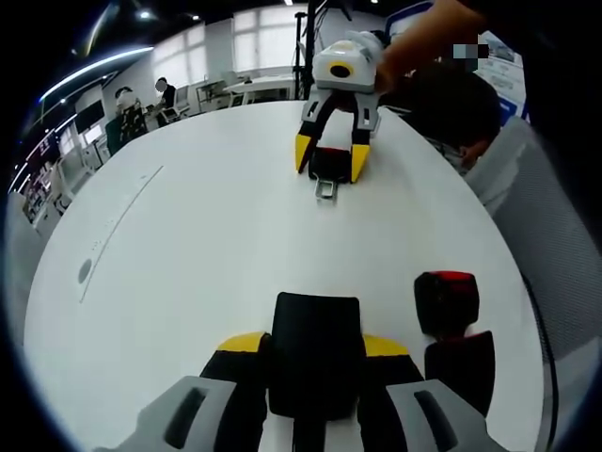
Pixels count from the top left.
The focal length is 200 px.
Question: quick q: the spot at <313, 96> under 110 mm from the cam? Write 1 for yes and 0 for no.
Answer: 0

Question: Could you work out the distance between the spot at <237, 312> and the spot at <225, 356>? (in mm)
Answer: It's about 59 mm.

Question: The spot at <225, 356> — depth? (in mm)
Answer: Somewhere near 78 mm.

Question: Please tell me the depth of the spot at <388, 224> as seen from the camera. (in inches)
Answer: The camera is 7.5 in from the spot at <388, 224>.

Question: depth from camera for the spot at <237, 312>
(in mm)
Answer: About 135 mm.

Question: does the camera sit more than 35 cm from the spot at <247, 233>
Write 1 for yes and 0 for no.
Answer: 0

